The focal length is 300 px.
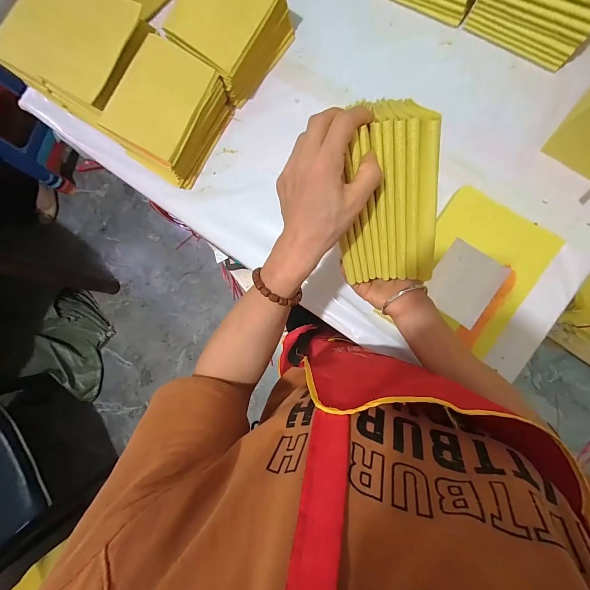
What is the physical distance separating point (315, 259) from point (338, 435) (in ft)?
0.477

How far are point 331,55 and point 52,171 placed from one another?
1630 mm

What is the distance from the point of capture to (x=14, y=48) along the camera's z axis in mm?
490

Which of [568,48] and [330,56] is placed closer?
[568,48]

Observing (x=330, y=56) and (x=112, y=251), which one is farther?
(x=112, y=251)

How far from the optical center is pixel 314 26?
21.65 inches

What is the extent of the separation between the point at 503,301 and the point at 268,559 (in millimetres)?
441

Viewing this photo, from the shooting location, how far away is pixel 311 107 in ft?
1.708

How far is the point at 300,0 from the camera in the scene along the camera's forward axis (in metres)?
0.538

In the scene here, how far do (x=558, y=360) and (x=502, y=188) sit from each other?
1.172 metres

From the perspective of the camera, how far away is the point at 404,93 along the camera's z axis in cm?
55.9

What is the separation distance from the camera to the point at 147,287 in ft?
5.040

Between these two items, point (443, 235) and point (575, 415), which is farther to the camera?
point (575, 415)

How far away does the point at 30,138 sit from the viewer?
4.573 feet

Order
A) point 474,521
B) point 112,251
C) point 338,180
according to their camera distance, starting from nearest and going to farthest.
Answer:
point 474,521, point 338,180, point 112,251

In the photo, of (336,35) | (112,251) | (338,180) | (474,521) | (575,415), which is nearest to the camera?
(474,521)

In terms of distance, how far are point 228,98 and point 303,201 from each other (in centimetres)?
37.9

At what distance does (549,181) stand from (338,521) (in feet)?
1.819

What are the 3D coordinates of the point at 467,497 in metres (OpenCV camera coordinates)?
(0.101, 0.119, 0.169)

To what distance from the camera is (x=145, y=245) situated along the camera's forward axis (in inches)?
62.46

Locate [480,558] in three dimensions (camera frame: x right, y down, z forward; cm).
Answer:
(9.1, 13.0, 14.2)

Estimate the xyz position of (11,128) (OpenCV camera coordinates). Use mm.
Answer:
(-1199, -702, 1304)

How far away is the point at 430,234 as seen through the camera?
0.979ft
